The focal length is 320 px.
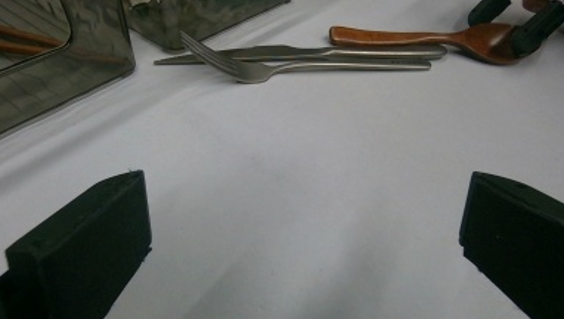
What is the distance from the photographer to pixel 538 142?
0.214 meters

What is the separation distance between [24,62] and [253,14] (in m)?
0.172

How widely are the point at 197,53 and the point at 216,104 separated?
3.7 cm

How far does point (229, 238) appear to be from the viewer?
14.0 cm

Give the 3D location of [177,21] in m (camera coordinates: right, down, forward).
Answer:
(-0.069, -0.091, 0.210)

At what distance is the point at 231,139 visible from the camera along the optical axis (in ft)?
0.584

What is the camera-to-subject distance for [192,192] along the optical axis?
15.3 cm

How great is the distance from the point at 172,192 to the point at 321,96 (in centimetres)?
11.6

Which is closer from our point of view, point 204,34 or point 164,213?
point 164,213

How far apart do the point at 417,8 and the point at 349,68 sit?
0.162 meters

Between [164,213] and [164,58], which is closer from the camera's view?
[164,213]

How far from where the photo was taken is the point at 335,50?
0.245m

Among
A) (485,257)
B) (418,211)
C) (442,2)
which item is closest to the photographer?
(485,257)

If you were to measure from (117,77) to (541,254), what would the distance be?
8.36 inches

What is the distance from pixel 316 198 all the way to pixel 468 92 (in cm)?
16.4

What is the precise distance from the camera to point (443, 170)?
185 mm

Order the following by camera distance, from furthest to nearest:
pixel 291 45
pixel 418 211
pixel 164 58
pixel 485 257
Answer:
pixel 291 45, pixel 164 58, pixel 418 211, pixel 485 257

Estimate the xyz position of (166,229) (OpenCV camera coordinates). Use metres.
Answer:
(-0.051, 0.031, 0.138)

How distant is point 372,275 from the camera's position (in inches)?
5.45

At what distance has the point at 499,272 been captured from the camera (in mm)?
75

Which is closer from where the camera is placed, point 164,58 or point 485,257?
point 485,257

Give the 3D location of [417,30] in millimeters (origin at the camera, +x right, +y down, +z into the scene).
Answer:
(126, -121, 301)

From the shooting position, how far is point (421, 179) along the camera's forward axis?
0.178 meters
